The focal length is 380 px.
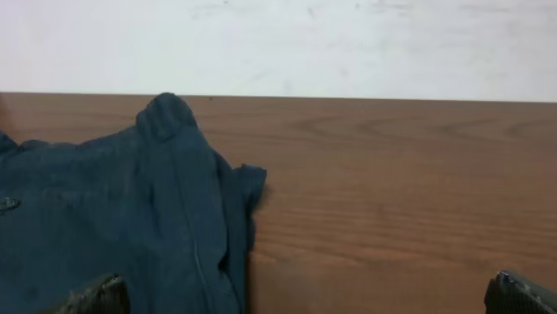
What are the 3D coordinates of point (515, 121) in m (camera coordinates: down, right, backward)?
(-0.050, 0.339, -0.518)

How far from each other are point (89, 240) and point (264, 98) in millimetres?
405

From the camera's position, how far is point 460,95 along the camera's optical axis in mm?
577

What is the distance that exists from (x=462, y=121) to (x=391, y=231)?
26.6 cm

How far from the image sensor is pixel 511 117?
0.529 metres

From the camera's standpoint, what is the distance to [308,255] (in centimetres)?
32.6

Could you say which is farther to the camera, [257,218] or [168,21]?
[168,21]

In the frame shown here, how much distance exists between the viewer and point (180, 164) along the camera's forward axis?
0.312 m

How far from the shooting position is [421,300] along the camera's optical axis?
281mm

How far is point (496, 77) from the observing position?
55.5 cm

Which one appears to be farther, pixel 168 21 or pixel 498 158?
pixel 168 21

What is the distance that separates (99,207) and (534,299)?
0.279 m

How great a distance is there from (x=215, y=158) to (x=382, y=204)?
0.174m

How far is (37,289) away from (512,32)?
612mm

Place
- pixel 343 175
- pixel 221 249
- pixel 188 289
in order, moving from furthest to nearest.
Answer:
pixel 343 175 > pixel 221 249 > pixel 188 289

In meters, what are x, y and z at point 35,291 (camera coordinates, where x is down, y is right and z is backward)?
(0.073, -0.131, -0.217)

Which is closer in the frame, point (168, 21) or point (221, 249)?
point (221, 249)

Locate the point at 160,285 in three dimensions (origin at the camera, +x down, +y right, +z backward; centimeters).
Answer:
(7.9, -7.2, -24.0)

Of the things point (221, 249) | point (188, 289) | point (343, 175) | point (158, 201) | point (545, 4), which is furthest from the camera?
point (545, 4)

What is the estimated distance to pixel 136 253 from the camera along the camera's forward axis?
261 millimetres

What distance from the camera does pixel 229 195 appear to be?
1.020 feet

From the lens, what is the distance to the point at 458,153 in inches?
17.82

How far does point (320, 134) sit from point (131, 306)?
0.338m
